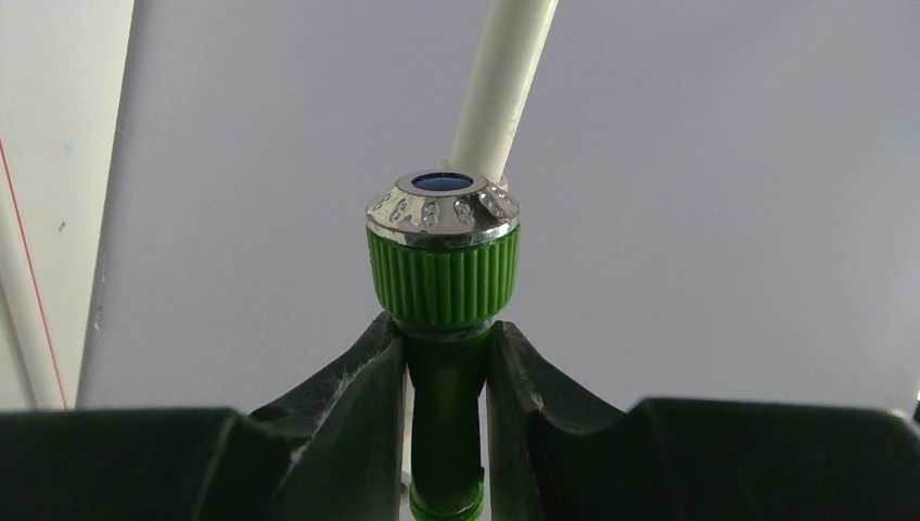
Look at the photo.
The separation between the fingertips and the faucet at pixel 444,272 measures 5.1 cm.
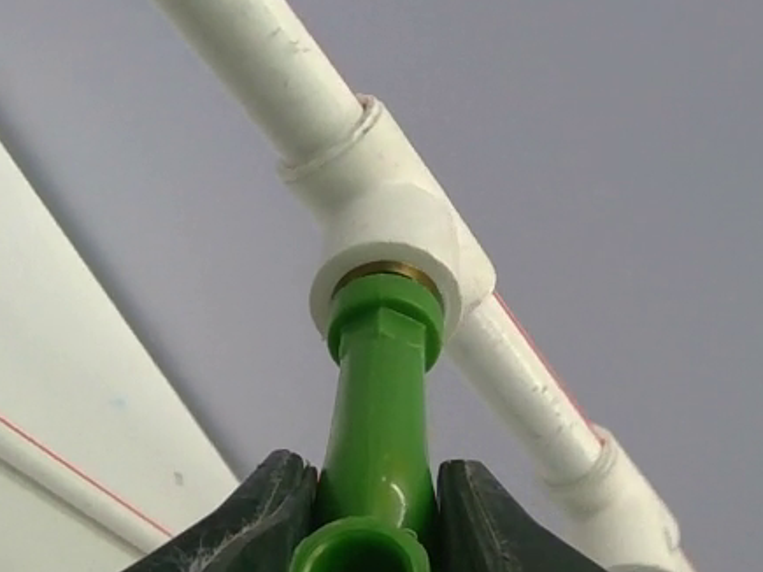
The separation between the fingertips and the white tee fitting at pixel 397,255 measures 5.4 cm.
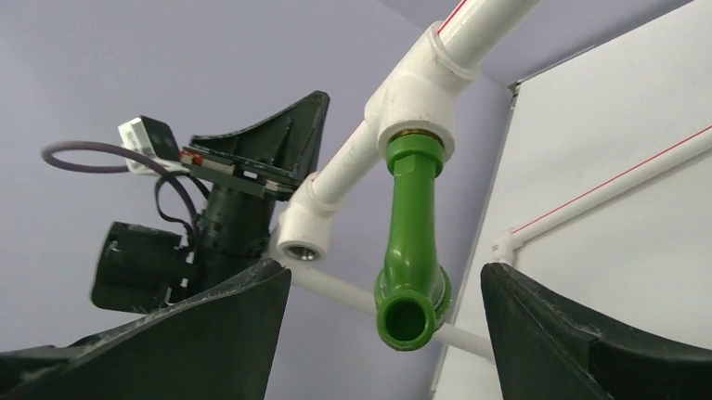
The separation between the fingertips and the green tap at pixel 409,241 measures 1.7 cm.
